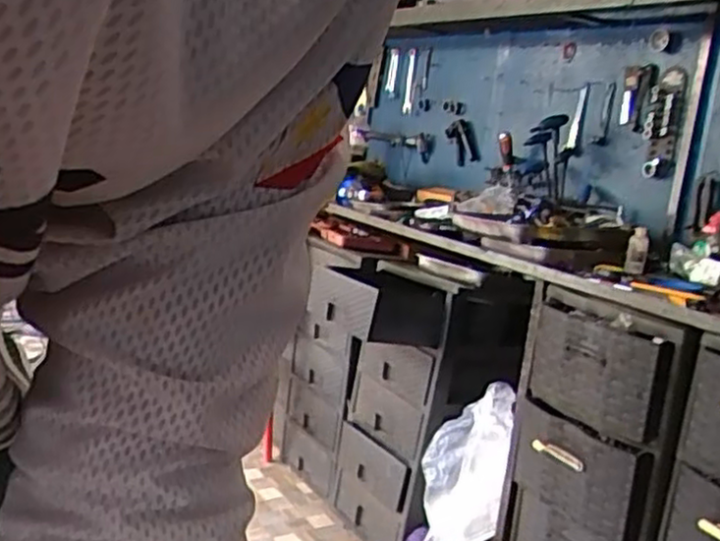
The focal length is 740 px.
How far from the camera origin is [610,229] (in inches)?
66.46

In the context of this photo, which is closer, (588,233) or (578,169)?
(588,233)

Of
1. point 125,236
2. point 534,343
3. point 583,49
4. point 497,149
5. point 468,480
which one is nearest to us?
point 125,236

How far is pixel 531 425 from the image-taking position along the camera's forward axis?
1.540m

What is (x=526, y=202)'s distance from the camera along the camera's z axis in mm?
1804

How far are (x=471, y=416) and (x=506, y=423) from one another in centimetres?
9.8

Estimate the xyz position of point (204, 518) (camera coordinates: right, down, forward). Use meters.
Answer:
(-0.056, 0.090, 0.272)

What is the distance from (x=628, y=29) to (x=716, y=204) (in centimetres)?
52.4

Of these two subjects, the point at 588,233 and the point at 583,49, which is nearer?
the point at 588,233

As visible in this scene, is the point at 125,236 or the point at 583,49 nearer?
the point at 125,236

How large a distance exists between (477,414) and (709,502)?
2.036 ft

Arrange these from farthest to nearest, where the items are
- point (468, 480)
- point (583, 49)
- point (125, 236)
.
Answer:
1. point (583, 49)
2. point (468, 480)
3. point (125, 236)

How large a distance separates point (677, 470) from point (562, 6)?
3.437 feet

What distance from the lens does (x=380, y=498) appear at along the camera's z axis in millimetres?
1991

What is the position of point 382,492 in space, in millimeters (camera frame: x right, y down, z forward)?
(61, 591, 1988)

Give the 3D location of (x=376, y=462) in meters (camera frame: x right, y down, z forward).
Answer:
(0.046, 0.522, 2.025)

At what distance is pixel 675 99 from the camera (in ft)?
5.497

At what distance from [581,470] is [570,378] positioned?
17.7 cm

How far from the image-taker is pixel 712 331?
120.4 centimetres

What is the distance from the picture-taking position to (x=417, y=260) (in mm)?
1997

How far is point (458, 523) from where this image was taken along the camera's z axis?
68.86 inches

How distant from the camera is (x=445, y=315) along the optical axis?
185.8 cm

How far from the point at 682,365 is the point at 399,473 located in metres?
0.895
